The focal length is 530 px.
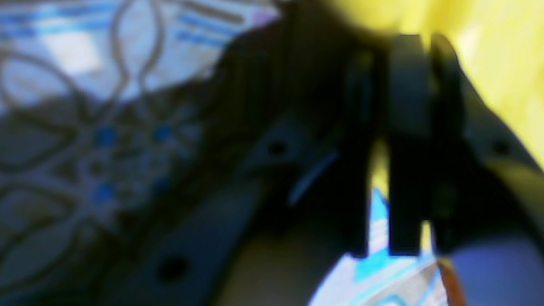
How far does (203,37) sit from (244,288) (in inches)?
1.65

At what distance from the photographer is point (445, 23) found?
0.120m

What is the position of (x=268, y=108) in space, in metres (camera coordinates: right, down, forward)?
(0.000, -0.009, 0.104)

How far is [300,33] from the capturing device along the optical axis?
10.0 cm

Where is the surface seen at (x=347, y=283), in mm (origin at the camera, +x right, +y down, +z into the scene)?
(19, 32, 132)

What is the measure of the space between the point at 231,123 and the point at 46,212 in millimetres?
31

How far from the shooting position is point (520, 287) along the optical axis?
0.070m

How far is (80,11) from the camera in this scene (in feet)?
0.261

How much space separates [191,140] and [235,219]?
0.026 metres

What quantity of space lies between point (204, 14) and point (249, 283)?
0.044 m

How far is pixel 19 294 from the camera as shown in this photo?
0.293 ft

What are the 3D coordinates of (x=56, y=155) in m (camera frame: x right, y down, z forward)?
(-0.030, 0.000, 0.085)

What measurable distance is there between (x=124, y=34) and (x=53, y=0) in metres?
0.010

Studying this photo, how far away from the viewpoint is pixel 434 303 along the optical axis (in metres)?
0.166

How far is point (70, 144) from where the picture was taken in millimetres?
86

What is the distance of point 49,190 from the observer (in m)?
0.086

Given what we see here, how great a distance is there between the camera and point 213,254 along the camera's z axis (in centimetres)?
7.1

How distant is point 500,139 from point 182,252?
2.04 inches
